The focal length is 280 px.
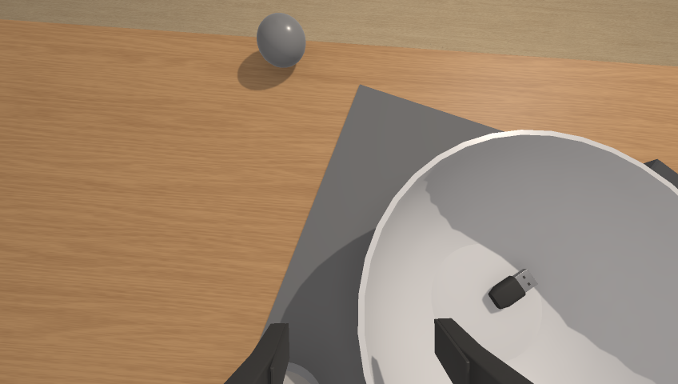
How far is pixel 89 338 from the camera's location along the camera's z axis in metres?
0.19

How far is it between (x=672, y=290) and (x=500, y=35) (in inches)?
56.03

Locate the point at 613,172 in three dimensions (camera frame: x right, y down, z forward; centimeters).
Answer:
(15.9, -1.1, 16.2)

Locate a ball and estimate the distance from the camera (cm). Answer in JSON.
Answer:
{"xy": [281, 40], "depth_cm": 21.3}

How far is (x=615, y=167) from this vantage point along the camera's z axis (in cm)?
15.9

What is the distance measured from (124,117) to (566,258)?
0.36 m

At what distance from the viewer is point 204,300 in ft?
0.66

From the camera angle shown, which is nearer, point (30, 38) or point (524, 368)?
point (524, 368)

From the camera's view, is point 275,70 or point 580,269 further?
point 275,70

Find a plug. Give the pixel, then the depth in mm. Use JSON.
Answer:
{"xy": [512, 289], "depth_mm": 194}

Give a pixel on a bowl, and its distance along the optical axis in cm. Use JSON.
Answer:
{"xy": [541, 226], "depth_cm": 20.0}

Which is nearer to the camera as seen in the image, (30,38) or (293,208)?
(293,208)

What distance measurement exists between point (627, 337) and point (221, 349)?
26.2cm

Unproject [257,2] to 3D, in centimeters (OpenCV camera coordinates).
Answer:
(-36.7, -85.9, 126.4)

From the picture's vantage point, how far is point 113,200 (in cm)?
21.6

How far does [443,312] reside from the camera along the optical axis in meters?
0.20

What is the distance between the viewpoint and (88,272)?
203mm

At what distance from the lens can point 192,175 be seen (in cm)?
22.2

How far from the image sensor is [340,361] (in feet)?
0.63

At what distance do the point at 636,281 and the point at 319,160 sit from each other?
22.4 cm
